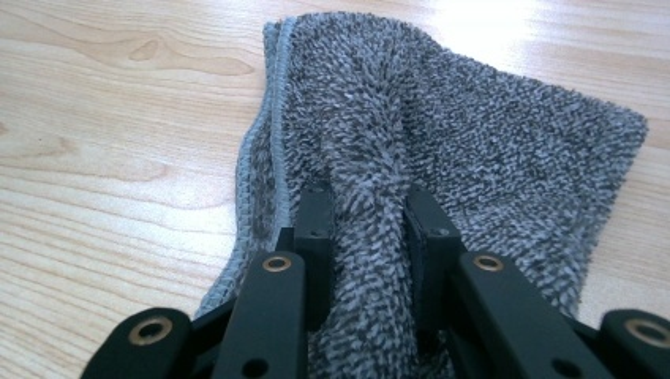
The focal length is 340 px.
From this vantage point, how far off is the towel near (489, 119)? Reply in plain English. Seen from the camera, the towel near (489, 119) lies at a depth of 102 millimetres.
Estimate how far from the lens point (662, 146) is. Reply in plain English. Measured from the camera, point (662, 146) is 125 millimetres away.
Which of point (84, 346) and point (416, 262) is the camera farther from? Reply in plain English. Between point (84, 346) and point (416, 262), the greater distance from the camera belongs to point (84, 346).
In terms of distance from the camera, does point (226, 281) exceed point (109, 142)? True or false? false
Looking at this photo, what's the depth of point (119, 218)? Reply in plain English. Along the camera's viewing axis, point (119, 218) is 127 millimetres out.
